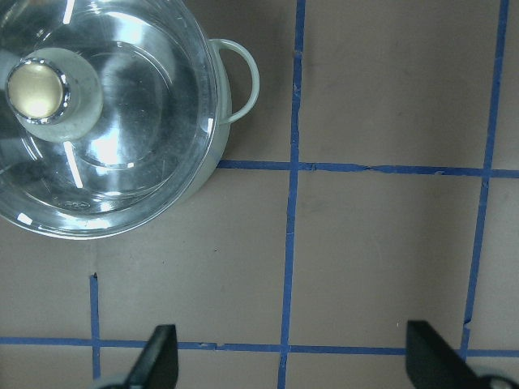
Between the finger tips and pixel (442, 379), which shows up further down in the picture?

pixel (442, 379)

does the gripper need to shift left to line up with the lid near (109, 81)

yep

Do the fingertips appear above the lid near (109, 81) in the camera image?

nope

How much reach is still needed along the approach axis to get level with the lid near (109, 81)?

about 25.0 cm

